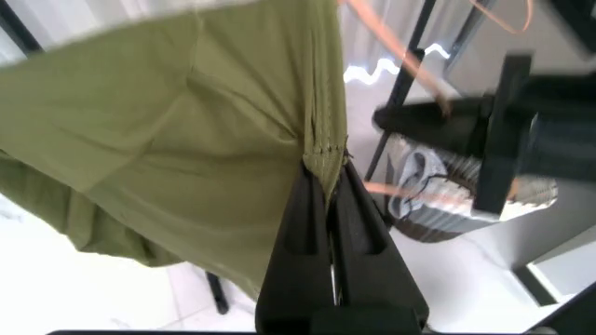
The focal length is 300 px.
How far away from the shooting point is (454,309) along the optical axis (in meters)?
1.12

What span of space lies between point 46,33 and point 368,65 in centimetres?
147.3

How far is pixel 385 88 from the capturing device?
1729 mm

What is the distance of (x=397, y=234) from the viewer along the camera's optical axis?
125.9 cm

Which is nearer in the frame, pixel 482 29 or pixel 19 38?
pixel 19 38

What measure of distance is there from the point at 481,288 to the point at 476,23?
1.29 meters

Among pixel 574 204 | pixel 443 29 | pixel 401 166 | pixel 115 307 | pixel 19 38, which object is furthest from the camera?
pixel 443 29

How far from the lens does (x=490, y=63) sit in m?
1.54

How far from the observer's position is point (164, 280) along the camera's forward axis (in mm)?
1152

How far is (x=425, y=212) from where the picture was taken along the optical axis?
1.04 meters

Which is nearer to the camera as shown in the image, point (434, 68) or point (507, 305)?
point (507, 305)

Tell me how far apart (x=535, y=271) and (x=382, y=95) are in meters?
1.06

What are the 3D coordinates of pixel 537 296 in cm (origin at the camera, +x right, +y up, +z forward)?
(89.3, -47.0, 110.4)

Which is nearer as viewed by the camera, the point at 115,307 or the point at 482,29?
the point at 115,307

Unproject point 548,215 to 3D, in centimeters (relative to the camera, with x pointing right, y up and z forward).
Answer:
(113.3, -20.7, 133.8)

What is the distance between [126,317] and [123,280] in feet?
0.45

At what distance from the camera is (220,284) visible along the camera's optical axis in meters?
1.13

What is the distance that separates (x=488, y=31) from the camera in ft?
4.93

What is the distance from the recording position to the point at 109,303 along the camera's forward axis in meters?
1.10

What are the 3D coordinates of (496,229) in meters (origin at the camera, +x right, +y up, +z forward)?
(0.871, -0.261, 1.299)

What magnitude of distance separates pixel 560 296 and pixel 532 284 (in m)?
0.10

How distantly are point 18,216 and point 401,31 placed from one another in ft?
6.61

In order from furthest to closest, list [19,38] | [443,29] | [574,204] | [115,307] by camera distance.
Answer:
[443,29] → [574,204] → [115,307] → [19,38]
